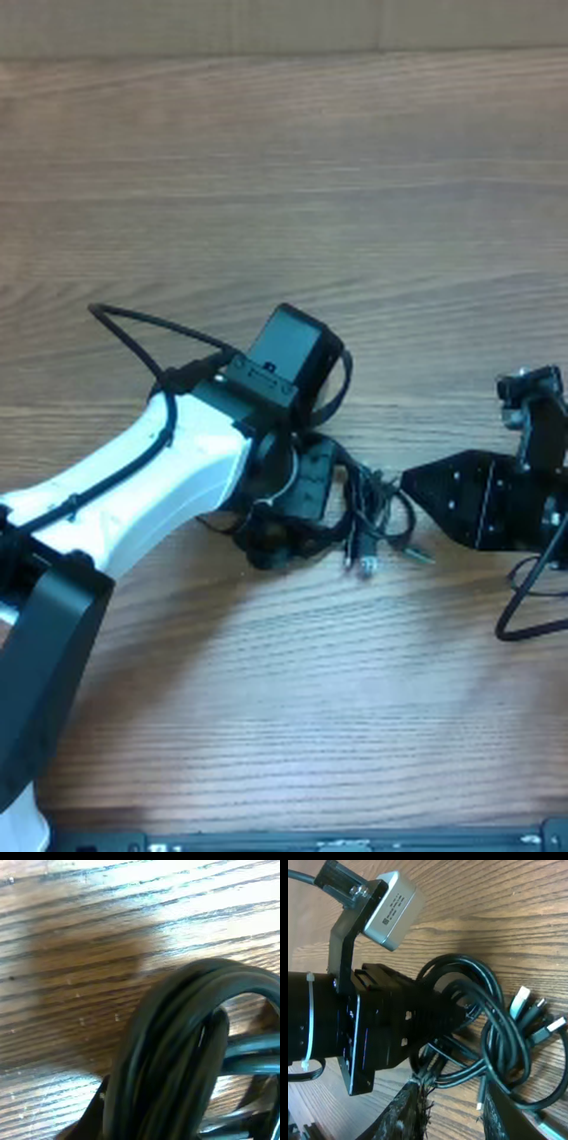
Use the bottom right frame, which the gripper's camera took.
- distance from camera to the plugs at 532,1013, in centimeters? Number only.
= 17.3
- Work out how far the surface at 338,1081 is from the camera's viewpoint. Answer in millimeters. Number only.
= 451
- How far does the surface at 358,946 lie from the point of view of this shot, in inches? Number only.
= 17.5
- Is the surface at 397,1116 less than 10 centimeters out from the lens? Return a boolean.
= true
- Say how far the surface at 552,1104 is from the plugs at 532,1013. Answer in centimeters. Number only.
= 6.2
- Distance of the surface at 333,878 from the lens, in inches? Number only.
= 6.3
